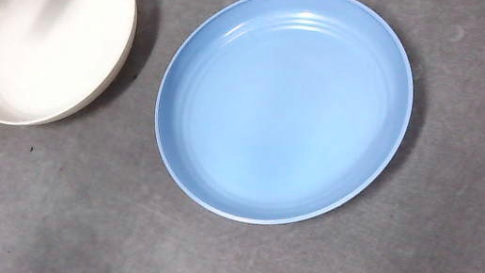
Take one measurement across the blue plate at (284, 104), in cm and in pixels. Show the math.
True size: about 19.8 cm
Edges: (156, 105), (412, 105)
Size in pixels = 412 - 156 = 256 px
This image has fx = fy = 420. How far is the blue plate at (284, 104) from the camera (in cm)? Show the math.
Distance from the camera = focal length * true size / size in pixels = 420 * 19.8 / 256 = 32.5 cm
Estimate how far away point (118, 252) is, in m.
0.357
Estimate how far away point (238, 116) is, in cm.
35.8
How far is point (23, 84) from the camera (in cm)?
42.8
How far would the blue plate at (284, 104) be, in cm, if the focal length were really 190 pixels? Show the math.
Distance from the camera = focal length * true size / size in pixels = 190 * 19.8 / 256 = 14.7 cm
